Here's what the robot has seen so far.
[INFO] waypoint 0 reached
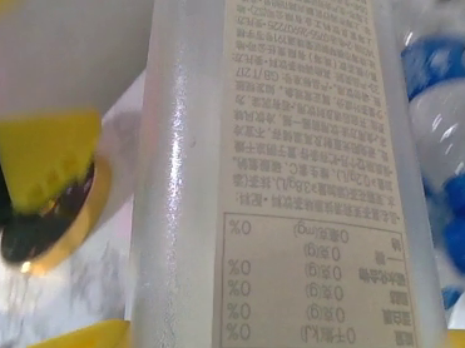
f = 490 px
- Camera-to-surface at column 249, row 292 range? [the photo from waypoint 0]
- 7.1 centimeters
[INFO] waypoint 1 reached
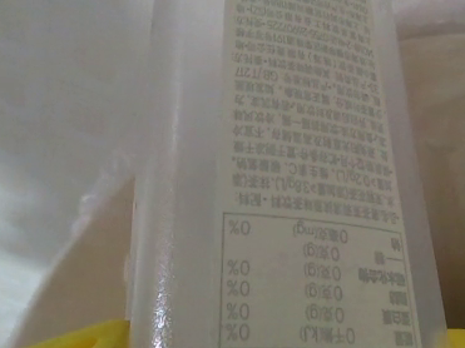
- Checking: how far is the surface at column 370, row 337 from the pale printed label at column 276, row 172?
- 2.9 centimeters
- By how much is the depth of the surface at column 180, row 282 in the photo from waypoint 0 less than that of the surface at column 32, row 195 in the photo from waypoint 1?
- 29.9 centimeters
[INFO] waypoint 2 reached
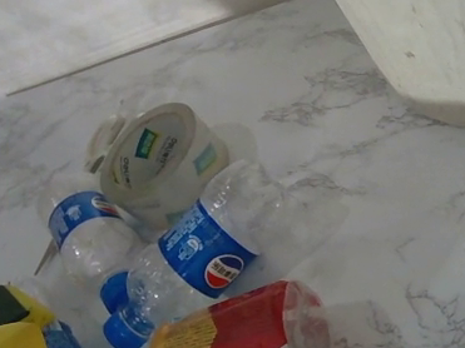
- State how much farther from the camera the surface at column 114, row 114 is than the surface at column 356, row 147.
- 22.3 centimeters
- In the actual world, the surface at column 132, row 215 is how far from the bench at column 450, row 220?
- 25.7 centimeters
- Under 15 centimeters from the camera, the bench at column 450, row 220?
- No
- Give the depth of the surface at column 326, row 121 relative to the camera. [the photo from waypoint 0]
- 8.6 centimeters
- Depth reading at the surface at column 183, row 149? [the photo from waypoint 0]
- 8.2 centimeters
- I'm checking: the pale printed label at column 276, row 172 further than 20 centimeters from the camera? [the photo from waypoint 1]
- No
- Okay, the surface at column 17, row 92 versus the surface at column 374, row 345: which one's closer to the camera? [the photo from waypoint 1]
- The surface at column 374, row 345
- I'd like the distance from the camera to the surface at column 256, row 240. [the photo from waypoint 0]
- 7.5 centimeters
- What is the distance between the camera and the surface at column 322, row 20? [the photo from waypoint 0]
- 9.4 centimeters
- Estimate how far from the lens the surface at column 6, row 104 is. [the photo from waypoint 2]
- 81.2 centimeters
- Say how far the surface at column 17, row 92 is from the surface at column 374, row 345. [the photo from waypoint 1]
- 27.6 centimeters
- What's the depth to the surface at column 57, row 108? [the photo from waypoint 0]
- 69.2 centimeters
